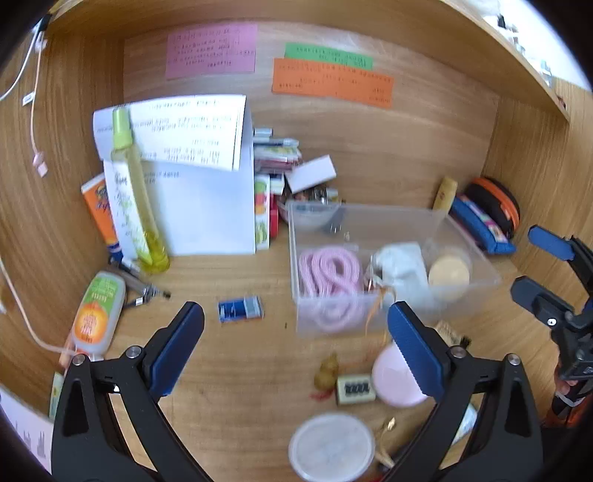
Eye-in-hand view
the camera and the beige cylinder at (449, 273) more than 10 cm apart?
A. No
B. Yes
B

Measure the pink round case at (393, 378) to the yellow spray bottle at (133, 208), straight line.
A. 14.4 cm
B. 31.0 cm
B

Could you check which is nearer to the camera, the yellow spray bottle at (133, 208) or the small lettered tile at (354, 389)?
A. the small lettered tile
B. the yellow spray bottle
A

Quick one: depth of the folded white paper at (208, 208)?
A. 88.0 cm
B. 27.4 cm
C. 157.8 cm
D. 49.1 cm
B

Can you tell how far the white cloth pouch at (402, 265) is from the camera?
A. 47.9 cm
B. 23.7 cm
B

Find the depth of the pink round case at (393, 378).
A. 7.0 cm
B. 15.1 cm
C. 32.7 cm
B

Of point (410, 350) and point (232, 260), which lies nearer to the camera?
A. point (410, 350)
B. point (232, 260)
A

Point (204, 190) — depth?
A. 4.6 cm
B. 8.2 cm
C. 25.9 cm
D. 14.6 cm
C

